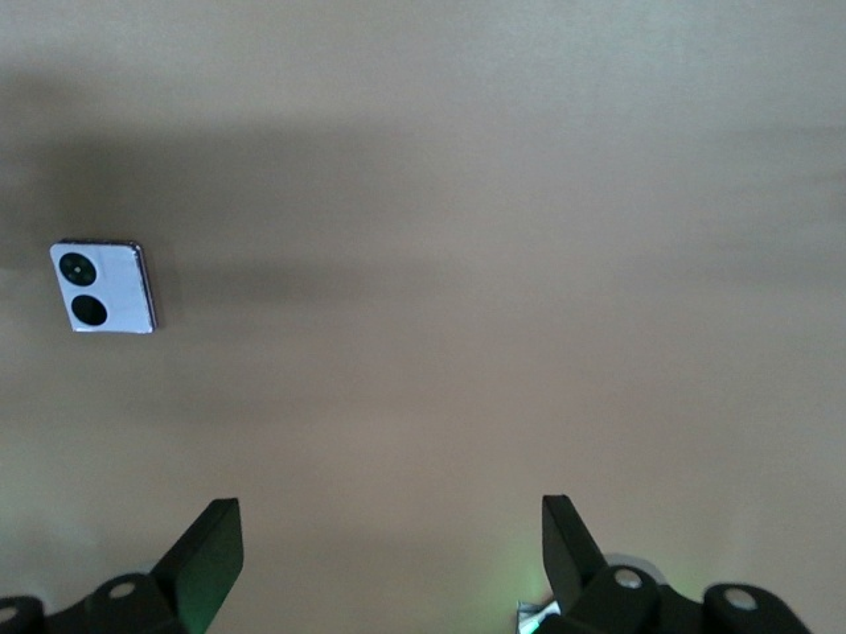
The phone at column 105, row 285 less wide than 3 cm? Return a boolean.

false

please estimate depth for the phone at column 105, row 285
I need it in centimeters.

45.1 cm

